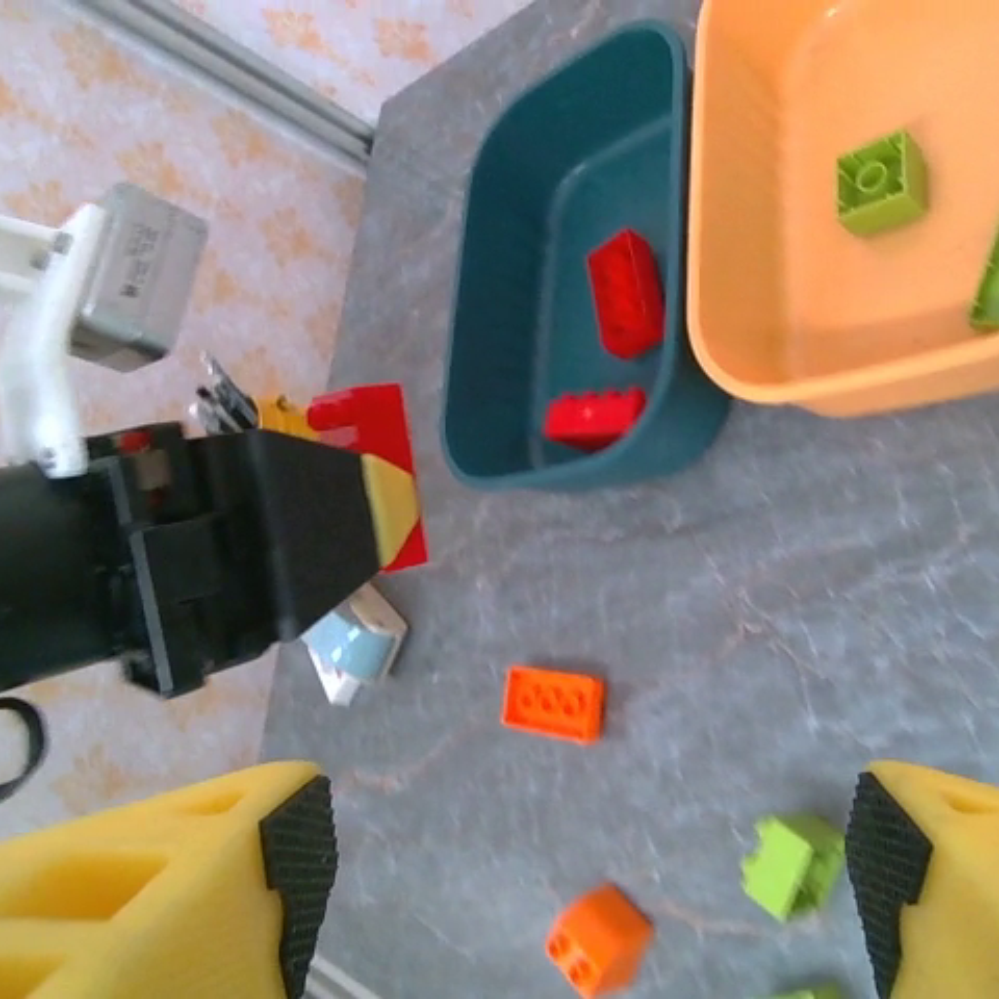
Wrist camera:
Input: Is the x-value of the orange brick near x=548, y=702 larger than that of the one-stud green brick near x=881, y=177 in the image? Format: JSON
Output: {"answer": "no"}
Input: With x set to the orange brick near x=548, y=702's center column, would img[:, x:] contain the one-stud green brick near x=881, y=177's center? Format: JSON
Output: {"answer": "yes"}
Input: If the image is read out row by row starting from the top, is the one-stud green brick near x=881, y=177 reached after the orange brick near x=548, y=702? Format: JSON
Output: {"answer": "no"}
